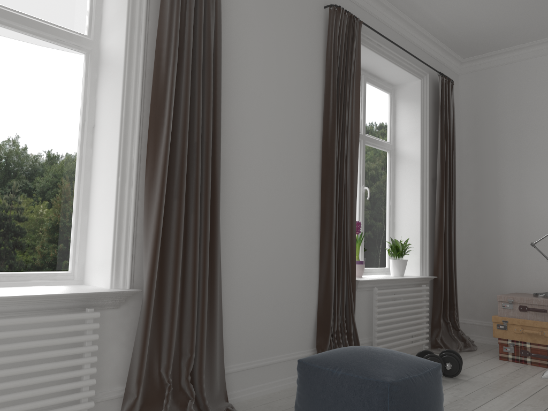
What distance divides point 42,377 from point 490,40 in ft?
15.7

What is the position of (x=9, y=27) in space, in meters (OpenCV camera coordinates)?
(-1.27, -0.86, 2.28)

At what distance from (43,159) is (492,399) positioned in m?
2.97

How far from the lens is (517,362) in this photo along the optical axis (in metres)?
4.00

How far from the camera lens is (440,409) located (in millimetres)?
2153

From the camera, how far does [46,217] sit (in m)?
2.39

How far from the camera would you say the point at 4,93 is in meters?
2.27

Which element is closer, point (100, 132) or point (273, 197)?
point (100, 132)

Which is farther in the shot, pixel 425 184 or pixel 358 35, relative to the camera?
pixel 425 184

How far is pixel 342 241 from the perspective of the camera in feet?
11.5

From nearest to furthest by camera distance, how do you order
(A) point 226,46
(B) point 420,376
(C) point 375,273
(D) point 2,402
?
(D) point 2,402, (B) point 420,376, (A) point 226,46, (C) point 375,273

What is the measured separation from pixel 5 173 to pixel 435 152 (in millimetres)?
3894

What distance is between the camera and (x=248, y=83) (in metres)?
2.94

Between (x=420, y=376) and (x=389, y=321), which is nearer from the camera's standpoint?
(x=420, y=376)

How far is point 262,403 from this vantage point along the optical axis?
9.03 ft

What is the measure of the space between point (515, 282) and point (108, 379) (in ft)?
13.3

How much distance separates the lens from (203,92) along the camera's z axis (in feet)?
8.35

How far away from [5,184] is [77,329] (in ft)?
2.65

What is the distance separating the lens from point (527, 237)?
184 inches

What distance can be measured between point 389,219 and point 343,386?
114 inches

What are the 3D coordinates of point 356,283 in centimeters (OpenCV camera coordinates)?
(63, 60, 364)

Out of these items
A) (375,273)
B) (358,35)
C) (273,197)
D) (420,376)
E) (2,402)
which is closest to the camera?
(2,402)

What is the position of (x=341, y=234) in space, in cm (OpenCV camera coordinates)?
(49, 21, 346)
